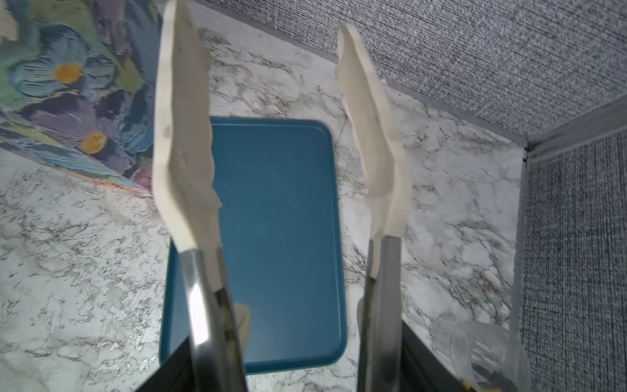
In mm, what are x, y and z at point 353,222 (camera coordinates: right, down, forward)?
(87, 58, 389)

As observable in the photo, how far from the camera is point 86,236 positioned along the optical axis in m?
0.341

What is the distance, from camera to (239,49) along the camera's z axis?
0.464 meters

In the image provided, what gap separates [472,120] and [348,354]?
1.689 feet

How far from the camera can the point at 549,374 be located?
0.360 m

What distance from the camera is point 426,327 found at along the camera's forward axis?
359 millimetres

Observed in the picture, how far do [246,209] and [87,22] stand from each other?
0.855 feet

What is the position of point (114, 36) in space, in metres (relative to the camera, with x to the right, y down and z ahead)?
(-0.182, -0.135, 0.209)

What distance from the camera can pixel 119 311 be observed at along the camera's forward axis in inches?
12.61

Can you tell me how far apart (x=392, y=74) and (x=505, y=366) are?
1.671ft

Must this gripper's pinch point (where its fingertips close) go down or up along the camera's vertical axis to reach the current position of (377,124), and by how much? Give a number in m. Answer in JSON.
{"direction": "up", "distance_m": 0.072}

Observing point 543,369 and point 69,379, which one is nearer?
point 69,379

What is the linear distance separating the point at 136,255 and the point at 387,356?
402 millimetres

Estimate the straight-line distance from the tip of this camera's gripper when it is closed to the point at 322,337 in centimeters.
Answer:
29.1

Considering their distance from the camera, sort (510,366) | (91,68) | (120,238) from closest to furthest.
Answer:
(91,68) → (510,366) → (120,238)

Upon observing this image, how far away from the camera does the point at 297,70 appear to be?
18.30 inches

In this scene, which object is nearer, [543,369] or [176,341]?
[176,341]

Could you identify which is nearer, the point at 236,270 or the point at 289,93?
the point at 236,270

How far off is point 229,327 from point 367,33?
0.528m

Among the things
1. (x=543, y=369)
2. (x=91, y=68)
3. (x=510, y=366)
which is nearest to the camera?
(x=91, y=68)

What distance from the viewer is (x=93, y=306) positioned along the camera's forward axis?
31.8 cm

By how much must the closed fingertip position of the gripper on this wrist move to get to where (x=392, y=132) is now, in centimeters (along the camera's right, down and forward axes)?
(3.2, -6.9, -1.7)

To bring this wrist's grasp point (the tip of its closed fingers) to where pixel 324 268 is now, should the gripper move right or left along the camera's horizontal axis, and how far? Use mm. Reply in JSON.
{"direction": "right", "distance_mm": 34}

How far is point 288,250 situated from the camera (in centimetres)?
35.9

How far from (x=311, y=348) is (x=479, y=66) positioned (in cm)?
55.8

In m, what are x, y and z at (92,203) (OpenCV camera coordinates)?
(-0.342, 0.024, 0.355)

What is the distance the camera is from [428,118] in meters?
0.469
